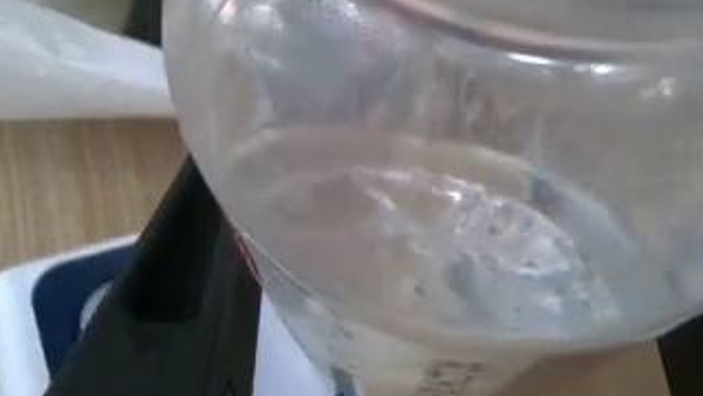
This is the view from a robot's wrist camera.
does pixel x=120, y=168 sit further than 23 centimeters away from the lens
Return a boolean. True
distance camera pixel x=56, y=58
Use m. Around 0.270 meters.
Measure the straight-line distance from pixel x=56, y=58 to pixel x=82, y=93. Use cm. Around 1.9 centimeters.
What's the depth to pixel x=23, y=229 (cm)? Around 26.6 centimeters.
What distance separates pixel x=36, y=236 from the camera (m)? Around 0.267 meters.
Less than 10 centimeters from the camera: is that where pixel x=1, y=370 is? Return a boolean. False
